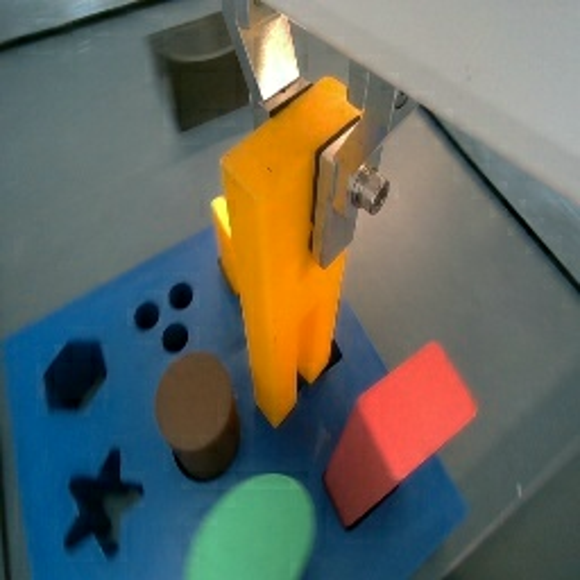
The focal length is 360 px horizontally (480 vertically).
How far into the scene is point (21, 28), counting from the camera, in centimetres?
roughly 47.3 centimetres
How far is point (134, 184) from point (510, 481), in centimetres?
roughly 40.2 centimetres
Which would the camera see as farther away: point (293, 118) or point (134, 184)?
point (134, 184)
